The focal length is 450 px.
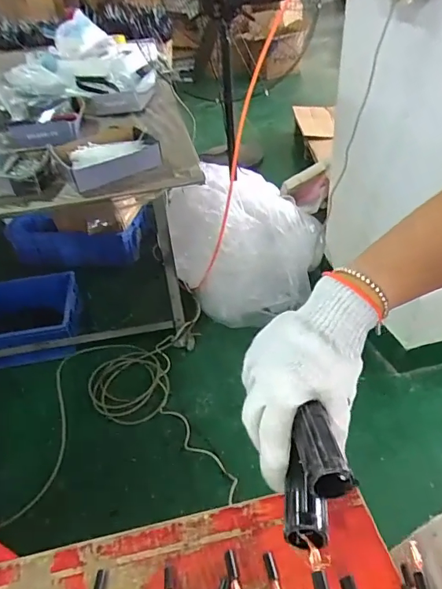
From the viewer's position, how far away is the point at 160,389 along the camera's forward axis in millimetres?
1539

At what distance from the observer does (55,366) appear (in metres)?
1.710

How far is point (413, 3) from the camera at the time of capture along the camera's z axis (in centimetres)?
99.8

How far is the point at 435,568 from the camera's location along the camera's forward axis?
17.57 inches

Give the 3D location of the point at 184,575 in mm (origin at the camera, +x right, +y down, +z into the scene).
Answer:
(-37, 286, 461)

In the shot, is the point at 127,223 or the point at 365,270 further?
the point at 127,223

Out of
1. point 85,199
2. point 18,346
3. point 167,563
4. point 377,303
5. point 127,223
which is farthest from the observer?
point 127,223

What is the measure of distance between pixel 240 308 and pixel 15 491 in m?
0.918

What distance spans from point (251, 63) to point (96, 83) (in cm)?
90.9

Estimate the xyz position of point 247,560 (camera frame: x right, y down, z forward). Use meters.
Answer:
(0.028, 0.272, 0.463)

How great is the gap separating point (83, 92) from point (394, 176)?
1.092m

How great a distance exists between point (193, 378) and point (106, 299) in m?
0.729

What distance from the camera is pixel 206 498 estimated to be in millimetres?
1298

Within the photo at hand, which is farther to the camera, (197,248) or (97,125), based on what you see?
(197,248)

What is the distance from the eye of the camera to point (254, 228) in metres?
1.637

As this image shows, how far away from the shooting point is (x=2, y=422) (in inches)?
48.01

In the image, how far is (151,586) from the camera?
45.2cm

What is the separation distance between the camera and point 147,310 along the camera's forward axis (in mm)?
2145

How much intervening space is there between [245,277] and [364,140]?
0.595 meters

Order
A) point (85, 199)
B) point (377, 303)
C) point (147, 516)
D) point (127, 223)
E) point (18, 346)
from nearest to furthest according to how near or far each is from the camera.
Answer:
1. point (377, 303)
2. point (85, 199)
3. point (147, 516)
4. point (18, 346)
5. point (127, 223)

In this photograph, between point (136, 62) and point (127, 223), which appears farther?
point (127, 223)

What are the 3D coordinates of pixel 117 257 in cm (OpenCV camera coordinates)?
(-48.2, -17.0, 210.0)

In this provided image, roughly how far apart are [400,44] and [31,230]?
63.88 inches
